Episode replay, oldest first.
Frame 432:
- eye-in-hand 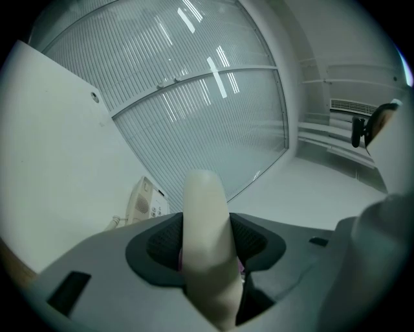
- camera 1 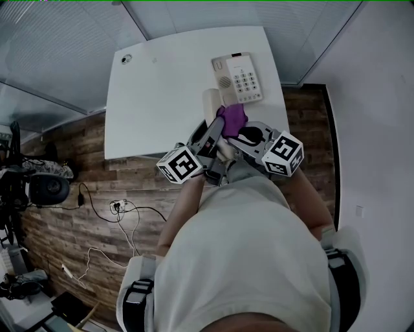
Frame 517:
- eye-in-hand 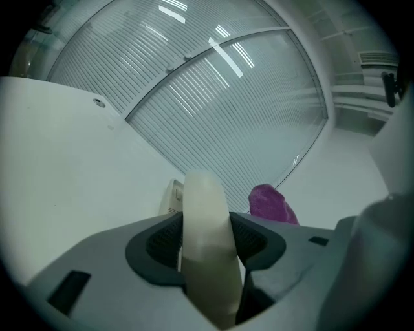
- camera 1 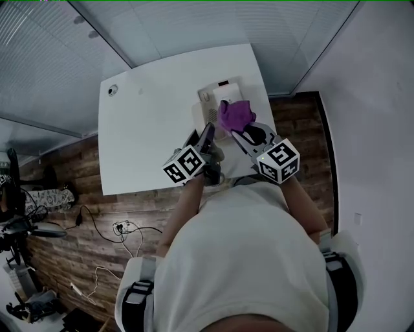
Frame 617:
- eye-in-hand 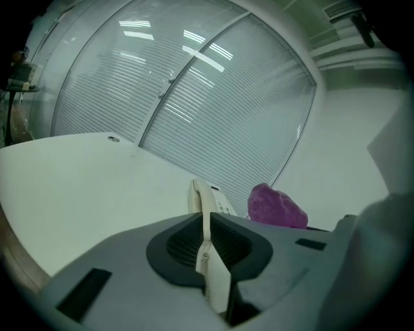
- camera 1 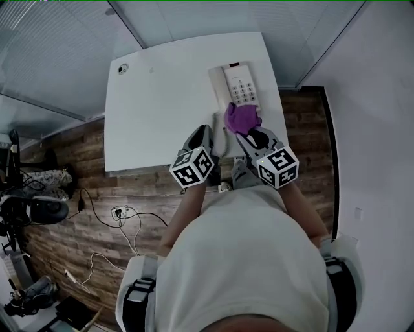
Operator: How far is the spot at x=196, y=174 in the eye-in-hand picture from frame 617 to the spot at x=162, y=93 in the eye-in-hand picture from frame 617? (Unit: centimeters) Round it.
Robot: 54
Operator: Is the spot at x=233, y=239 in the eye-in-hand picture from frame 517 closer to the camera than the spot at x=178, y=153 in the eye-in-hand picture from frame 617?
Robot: yes
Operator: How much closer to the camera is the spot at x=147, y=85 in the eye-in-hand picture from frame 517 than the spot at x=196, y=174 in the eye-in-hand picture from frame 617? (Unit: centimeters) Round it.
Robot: 33
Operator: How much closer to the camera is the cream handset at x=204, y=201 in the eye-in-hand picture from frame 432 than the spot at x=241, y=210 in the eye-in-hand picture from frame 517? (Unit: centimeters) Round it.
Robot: 68
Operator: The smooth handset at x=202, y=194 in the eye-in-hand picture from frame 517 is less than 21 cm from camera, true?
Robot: yes
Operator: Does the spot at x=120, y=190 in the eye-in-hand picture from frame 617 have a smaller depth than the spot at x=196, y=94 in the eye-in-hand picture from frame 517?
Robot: yes
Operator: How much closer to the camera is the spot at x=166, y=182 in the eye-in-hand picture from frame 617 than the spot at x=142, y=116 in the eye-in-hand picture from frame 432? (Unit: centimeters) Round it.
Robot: 11
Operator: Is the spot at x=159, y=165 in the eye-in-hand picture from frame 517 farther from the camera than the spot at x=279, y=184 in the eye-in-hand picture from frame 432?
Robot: no
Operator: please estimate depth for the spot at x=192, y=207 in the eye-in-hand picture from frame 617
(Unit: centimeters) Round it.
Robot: 26
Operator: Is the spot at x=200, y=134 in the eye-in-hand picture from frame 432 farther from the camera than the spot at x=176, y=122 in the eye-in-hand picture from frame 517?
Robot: yes
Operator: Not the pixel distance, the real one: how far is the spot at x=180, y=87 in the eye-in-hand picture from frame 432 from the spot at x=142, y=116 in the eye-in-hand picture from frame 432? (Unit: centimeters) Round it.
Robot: 29
